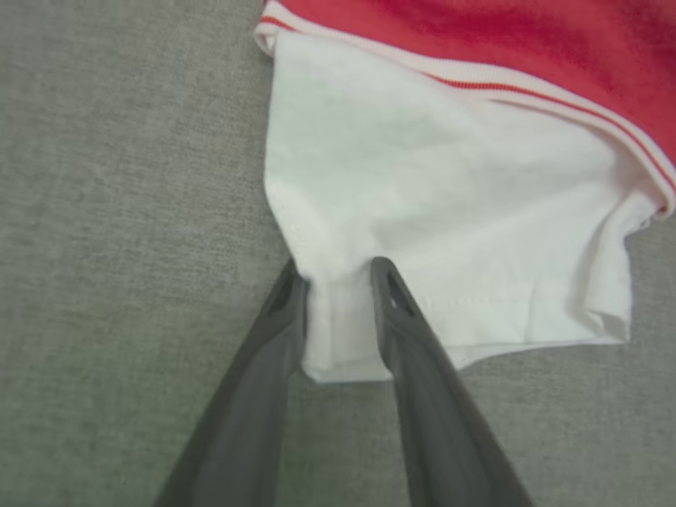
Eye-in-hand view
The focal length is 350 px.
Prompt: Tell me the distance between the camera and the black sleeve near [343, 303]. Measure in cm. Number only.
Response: Not in frame

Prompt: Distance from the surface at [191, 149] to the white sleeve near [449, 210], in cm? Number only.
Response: 8.1

